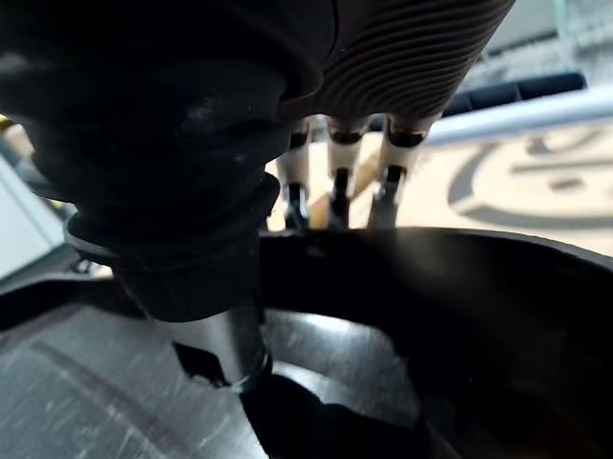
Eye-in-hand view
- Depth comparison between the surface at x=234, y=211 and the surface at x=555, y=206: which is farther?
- the surface at x=555, y=206
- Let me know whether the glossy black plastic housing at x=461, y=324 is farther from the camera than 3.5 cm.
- yes
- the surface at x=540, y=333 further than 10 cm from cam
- no
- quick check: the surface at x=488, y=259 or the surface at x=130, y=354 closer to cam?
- the surface at x=488, y=259
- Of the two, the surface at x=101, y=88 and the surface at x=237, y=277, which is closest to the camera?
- the surface at x=101, y=88
